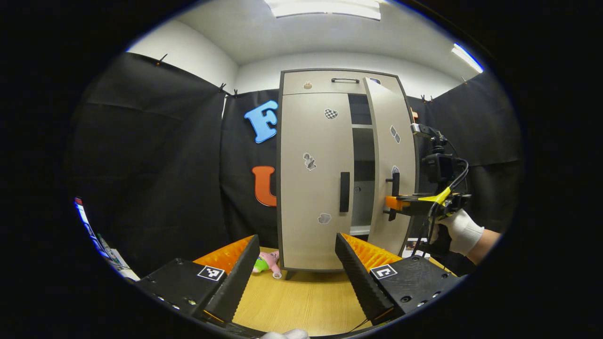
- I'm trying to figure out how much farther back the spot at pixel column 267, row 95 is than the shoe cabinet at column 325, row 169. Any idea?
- About 22.5 inches.
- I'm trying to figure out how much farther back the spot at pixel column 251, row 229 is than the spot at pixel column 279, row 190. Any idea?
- About 21.3 inches.
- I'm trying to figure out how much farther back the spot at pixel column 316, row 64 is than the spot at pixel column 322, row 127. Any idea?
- About 27.5 inches.
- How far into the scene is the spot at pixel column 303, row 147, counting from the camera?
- About 19.4 inches.
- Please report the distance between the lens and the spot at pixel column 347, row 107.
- About 18.9 inches.
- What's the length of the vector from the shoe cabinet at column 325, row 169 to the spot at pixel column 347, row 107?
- About 10.7 inches.
